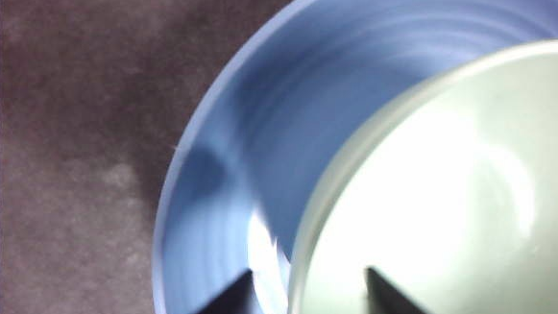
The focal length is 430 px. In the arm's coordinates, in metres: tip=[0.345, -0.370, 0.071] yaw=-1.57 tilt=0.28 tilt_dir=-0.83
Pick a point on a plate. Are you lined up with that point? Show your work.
Plate: pixel (275, 117)
Where the gripper would land: (292, 238)
Error right in the picture ~ -0.006 m
Error up in the picture ~ 0.045 m
Picture right, in the arm's axes = (cos(yaw), sin(yaw)) = (cos(-1.57), sin(-1.57)) = (0.001, -1.000)
Picture up, in the arm's axes = (-sin(yaw), cos(yaw)) = (1.000, 0.001)
Move = error right * picture right + error up * picture up = -0.006 * (0.001, -1.000) + 0.045 * (1.000, 0.001) = (0.045, 0.006) m
New position = tip + move = (0.345, -0.370) + (0.045, 0.006) = (0.390, -0.364) m
Distance to move = sqrt(0.045**2 + 0.006**2) = 0.045 m
Lined up (within 0.02 m)? 0.045 >= 0.02, so no
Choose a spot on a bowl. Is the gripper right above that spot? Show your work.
Bowl: pixel (458, 232)
Where the gripper would land: (292, 238)
Error right in the picture ~ 0.063 m
Error up in the picture ~ 0.000 m
Picture right, in the arm's axes = (cos(yaw), sin(yaw)) = (cos(-1.57), sin(-1.57)) = (0.001, -1.000)
Picture up, in the arm's axes = (-sin(yaw), cos(yaw)) = (1.000, 0.001)
Move = error right * picture right + error up * picture up = 0.063 * (0.001, -1.000) + 0.000 * (1.000, 0.001) = (0.000, -0.063) m
New position = tip + move = (0.345, -0.370) + (0.000, -0.063) = (0.345, -0.433) m
Distance to move = sqrt(0.000**2 + (-0.063)**2) = 0.063 m
Lined up (within 0.02 m)? 0.063 >= 0.02, so no
